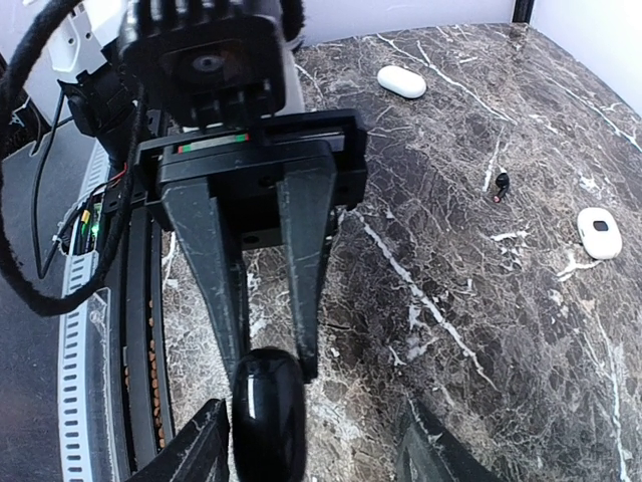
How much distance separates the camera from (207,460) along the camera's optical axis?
7.7 centimetres

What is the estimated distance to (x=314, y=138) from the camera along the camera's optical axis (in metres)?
0.132

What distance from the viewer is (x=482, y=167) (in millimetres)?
322

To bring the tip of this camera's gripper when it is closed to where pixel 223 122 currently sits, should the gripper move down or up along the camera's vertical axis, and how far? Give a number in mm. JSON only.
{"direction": "up", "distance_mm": 87}

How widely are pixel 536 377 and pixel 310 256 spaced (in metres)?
0.218

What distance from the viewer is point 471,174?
318 mm

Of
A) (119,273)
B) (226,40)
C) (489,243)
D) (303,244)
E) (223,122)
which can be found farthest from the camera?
(119,273)

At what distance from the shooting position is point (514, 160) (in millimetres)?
322

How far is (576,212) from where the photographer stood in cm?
27.8

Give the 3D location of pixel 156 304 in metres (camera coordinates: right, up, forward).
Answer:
(-0.139, -0.057, 0.285)

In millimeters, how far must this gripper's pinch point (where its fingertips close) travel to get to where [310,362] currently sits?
23

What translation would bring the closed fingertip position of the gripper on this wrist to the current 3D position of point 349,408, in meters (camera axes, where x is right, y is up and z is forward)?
(0.027, -0.065, 0.129)

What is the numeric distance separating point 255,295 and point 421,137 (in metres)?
0.243

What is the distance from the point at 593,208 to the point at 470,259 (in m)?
0.146

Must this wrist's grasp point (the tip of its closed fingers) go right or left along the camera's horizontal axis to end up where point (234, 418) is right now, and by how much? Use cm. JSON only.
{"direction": "left", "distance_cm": 2.4}

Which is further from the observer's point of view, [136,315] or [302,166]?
[136,315]

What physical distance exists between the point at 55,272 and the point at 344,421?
0.344 m

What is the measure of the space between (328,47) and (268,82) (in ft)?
1.607

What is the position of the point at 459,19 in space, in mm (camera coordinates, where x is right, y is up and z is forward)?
(301, 449, 552)

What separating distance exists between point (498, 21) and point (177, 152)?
0.770m

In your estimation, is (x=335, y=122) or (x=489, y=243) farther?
(x=489, y=243)

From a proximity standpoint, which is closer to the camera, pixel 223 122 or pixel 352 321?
pixel 223 122

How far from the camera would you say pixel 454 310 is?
25.0cm

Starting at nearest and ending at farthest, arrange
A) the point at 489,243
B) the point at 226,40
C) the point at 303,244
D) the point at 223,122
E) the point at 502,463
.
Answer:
the point at 226,40, the point at 223,122, the point at 303,244, the point at 502,463, the point at 489,243

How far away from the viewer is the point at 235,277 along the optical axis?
0.122 m

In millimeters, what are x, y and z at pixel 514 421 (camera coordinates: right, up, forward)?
(147, -130, 197)

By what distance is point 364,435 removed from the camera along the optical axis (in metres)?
0.211
